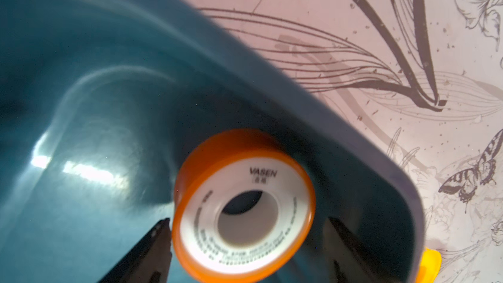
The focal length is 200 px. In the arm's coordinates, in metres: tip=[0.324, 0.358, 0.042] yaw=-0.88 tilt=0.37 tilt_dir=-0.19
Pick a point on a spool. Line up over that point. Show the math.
Spool: at (236, 250)
Where the gripper would land: (236, 196)
Offset right in the image ≈ -0.006 m
Offset up in the image ≈ -0.008 m
Image right, in the arm's axes = (cos(yaw), sin(yaw)) = (cos(-0.88), sin(-0.88)) = (0.637, -0.771)
Image up, in the arm's axes = (-sin(yaw), cos(yaw)) = (0.771, 0.637)
Move = offset right × image right + offset up × image up = -0.006 × (0.637, -0.771) + (-0.008) × (0.771, 0.637) = (-0.010, 0.000) m
Target = tip + move = (0.324, 0.358) + (-0.010, 0.000) = (0.314, 0.358) m
Length of the move = √((-0.010)² + 0.000²) = 0.010 m
Lined up to begin with (within 0.02 m)? 0.010 < 0.02, so yes
